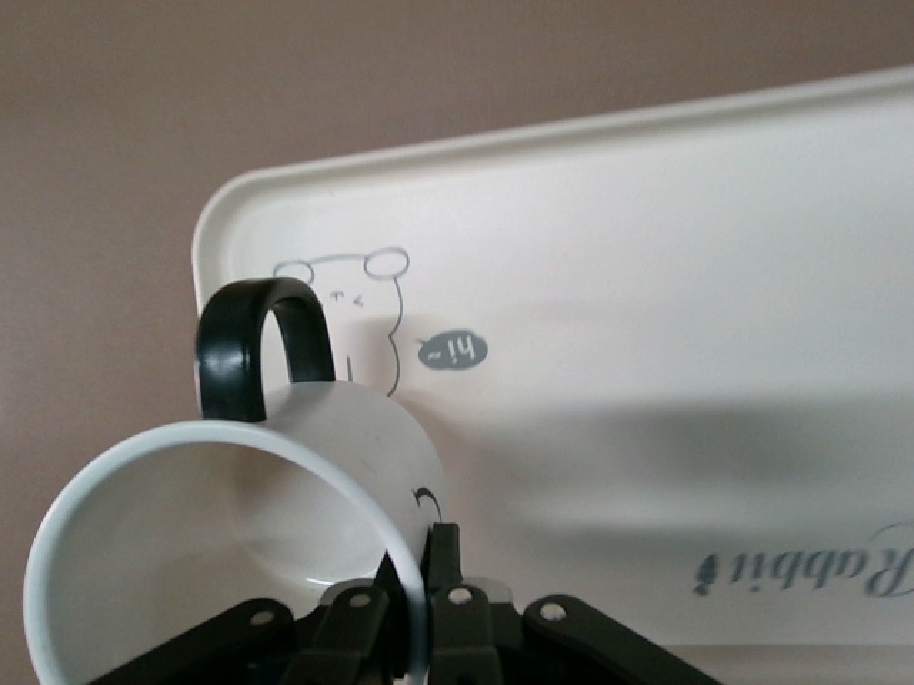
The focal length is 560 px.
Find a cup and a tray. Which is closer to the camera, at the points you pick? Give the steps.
Cup: pixel (277, 498), depth: about 18.7 cm
Tray: pixel (639, 317), depth: about 21.3 cm
Depths: 18.7 < 21.3
Closer to the camera: cup
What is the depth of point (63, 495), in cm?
12.7
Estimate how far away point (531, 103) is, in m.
0.215
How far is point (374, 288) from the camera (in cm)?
22.8
